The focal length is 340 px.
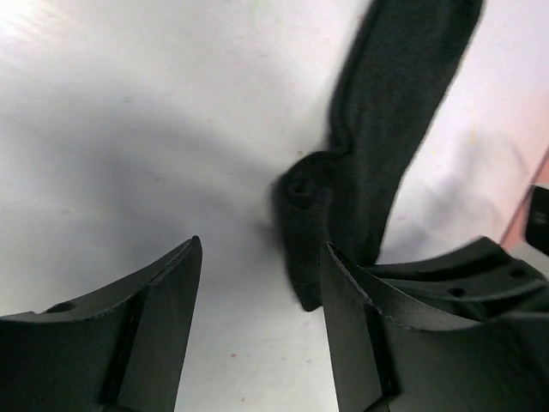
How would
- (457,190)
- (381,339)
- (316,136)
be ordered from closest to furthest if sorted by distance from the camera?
(381,339)
(316,136)
(457,190)

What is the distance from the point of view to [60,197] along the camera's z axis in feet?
0.406

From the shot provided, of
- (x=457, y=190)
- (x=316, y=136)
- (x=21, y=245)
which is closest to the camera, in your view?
(x=21, y=245)

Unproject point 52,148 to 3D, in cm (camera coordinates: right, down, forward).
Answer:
(-7.8, -2.1, 11.7)

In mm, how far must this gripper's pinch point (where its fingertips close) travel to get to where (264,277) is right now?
53

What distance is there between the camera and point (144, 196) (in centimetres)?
14.1

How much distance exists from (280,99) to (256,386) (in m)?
0.186

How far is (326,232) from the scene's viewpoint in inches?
7.97

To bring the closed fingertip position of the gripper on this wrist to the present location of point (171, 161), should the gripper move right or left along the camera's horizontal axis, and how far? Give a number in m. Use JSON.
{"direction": "left", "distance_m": 0.037}

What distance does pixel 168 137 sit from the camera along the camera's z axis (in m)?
0.139

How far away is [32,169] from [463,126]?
286 millimetres

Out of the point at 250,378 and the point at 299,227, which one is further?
the point at 250,378

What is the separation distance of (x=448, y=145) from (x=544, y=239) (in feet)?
0.303

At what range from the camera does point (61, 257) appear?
0.130 metres

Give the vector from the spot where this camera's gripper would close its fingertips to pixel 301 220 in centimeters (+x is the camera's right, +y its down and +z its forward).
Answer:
(2.2, -1.1, 3.9)

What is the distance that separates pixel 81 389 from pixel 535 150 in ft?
1.501

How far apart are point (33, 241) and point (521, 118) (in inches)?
15.65

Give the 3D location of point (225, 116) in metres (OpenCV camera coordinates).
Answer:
(-0.021, -0.041, 0.150)

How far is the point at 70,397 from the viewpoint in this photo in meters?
0.060

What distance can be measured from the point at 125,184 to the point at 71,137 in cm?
2.6

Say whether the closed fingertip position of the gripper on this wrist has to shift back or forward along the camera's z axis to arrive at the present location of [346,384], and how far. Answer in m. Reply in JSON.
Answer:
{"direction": "back", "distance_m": 0.055}

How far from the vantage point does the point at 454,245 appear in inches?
12.95

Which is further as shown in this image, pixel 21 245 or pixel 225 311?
pixel 225 311

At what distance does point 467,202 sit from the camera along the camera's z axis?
31.4 cm

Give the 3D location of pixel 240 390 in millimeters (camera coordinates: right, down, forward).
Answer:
(-21, 119, 218)

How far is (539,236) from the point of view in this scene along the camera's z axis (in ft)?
0.715

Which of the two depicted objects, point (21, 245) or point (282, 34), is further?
point (282, 34)
